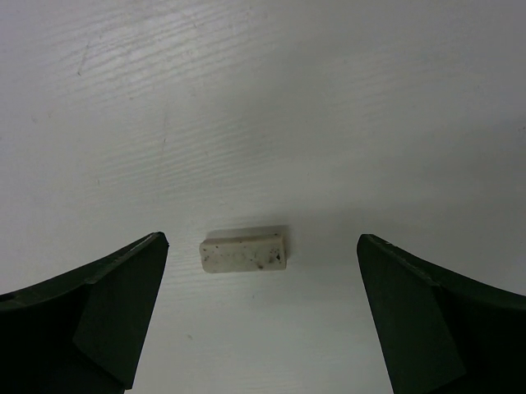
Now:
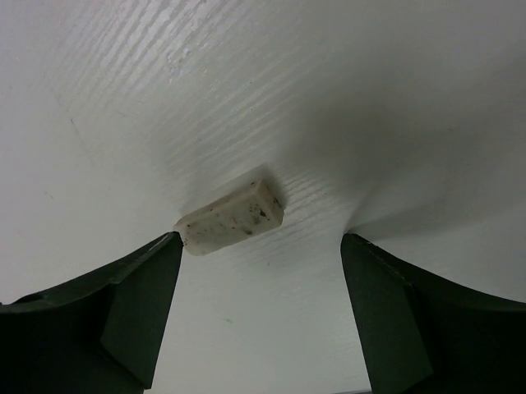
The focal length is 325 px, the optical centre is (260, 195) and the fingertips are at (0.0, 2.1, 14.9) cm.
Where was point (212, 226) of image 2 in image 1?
[235, 254]
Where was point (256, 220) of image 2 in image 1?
[271, 260]
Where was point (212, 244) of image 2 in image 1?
[227, 266]
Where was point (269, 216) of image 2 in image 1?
[282, 260]
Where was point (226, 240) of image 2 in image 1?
[239, 267]
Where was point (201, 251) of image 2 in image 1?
[213, 270]
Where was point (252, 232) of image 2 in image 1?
[263, 267]
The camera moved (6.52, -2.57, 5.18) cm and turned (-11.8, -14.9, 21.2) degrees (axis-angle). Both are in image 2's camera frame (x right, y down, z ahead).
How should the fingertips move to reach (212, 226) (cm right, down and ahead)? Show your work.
Match in image 1: (235, 254)
Lens distortion: small
With the camera's turn undone = (235, 254) rotated by (11.8, 14.9, -21.2) degrees = (329, 177)
Shift in x = 329 - 212 = 117 px
Pixels from centre = 329 - 260 = 69 px
Depth = (focal length * move right - pixels from centre * move ahead) / shift = (325 * 6.52 - 69 * 5.18) / 117 = (2119 - 357.42) / 117 = 1761.58 / 117 = 15.1 cm
Right of the camera = (x - centre x) * depth / focal length = (212 - 260) * 15.1 / 325 = -2.2 cm
Down from the camera = (y - centre y) * depth / focal length = (226 - 195) * 15.1 / 325 = 1.4 cm
Offset = (right, down, depth) - fingertips = (-2.2, 1.4, 15.1) - (0.0, 2.1, 14.9) = (-2.2, -0.7, 0.2) cm
Would closing now pinch that exact spot? maybe
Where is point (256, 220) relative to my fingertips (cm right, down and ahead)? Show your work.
Match in image 1: (271, 260)
Lens distortion: small
With the camera's turn undone = (271, 260) rotated by (11.8, 14.9, -21.2) degrees = (367, 170)
Shift in x = 367 - 256 = 111 px
Pixels from centre = 367 - 260 = 107 px
Depth = (focal length * move right - pixels from centre * move ahead) / shift = (325 * 6.52 - 107 * 5.18) / 111 = (2119 - 554.26) / 111 = 1564.74 / 111 = 14.1 cm
Right of the camera = (x - centre x) * depth / focal length = (256 - 260) * 14.1 / 325 = -0.2 cm
Down from the camera = (y - centre y) * depth / focal length = (220 - 195) * 14.1 / 325 = 1.1 cm
Offset = (right, down, depth) - fingertips = (-0.2, 1.1, 14.1) - (0.0, 2.1, 14.9) = (-0.2, -1.0, -0.8) cm
Would closing now pinch that exact spot? maybe
